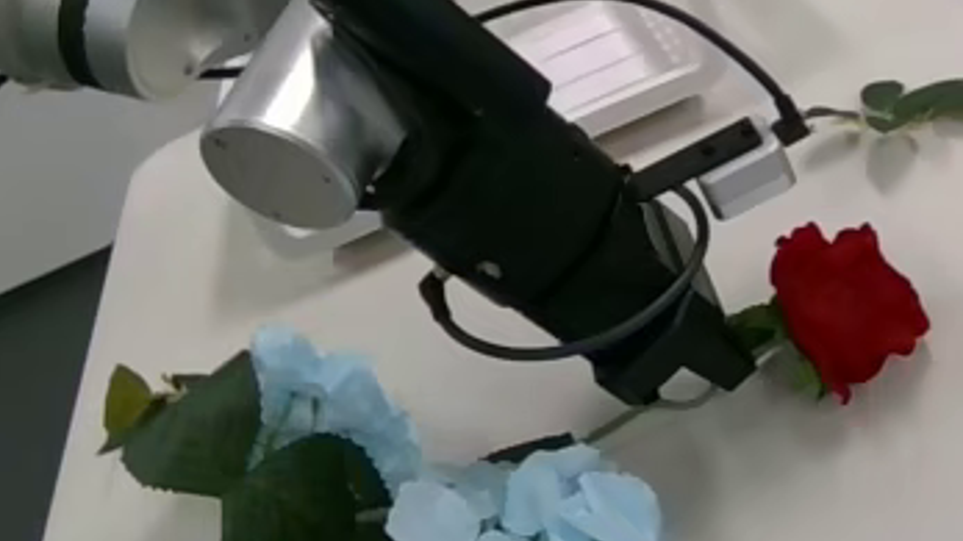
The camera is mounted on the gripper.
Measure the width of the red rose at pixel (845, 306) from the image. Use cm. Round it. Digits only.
6
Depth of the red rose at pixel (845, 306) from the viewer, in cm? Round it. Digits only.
52
